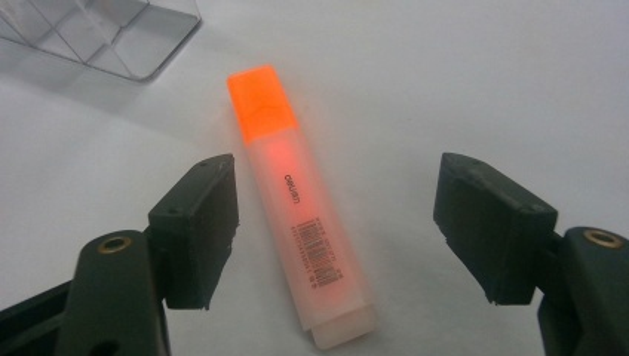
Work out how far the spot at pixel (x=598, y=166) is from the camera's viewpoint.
About 13.8 centimeters.
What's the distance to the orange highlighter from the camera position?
It's about 11.6 centimeters away.
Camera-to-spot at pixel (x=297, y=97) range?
16.4 centimeters, roughly.
